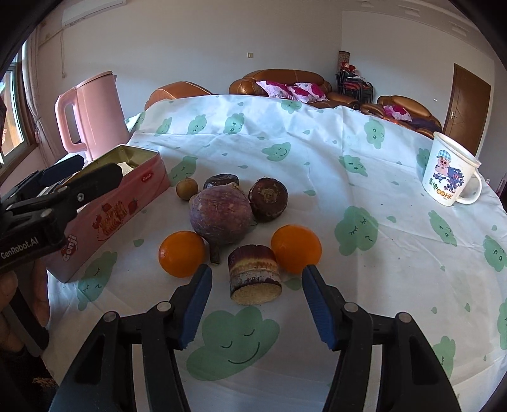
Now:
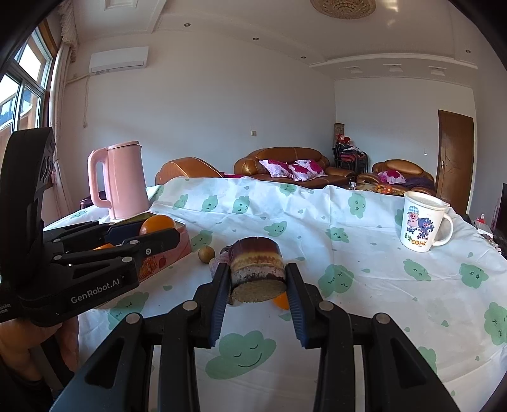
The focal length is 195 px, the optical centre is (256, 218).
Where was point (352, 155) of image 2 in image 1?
[357, 84]
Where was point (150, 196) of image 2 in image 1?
[130, 127]
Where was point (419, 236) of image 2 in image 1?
[446, 187]
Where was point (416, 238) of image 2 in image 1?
[442, 188]
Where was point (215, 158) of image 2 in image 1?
[208, 81]
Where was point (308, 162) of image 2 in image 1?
[309, 85]
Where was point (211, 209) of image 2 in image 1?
[198, 130]
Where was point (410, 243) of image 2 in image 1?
[434, 191]
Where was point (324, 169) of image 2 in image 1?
[326, 94]
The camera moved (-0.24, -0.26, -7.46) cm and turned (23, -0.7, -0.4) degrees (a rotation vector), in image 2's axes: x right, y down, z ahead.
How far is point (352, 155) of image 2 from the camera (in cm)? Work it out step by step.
Match in image 1: (357, 84)
Lens distortion: too large to triangulate
Depth: about 356.9 cm
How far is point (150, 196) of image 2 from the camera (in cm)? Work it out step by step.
Match in image 1: (130, 127)
Lens distortion: too large to triangulate
Depth: about 59.7 cm
